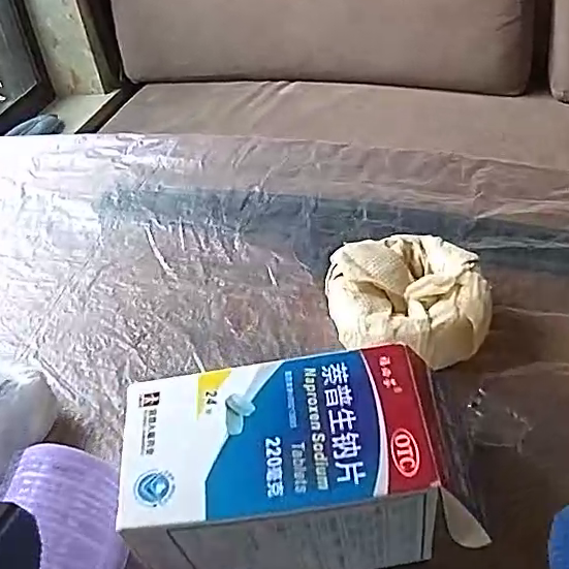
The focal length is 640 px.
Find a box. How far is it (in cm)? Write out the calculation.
Position in the image: (279, 462)
Opposite edges: (119, 496), (442, 447)
Apparent size = √((442 - 119)² + (496 - 447)²) = 327 px
Physical size ≈ 7.8 cm
Depth = focal length × physical size / apparent size = 640 × 7.8 / 327 = 15.3 cm
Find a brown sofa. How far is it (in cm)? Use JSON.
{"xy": [538, 58], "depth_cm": 118.8}
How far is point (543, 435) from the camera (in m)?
0.194
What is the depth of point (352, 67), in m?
1.259
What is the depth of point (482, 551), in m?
0.172
